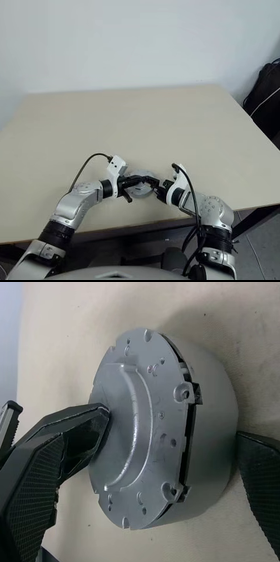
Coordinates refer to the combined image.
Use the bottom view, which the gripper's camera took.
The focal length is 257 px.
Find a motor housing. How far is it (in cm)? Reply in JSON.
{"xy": [207, 419], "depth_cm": 8.3}
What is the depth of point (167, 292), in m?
0.144
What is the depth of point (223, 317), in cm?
10.9
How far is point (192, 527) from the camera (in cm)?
11.5
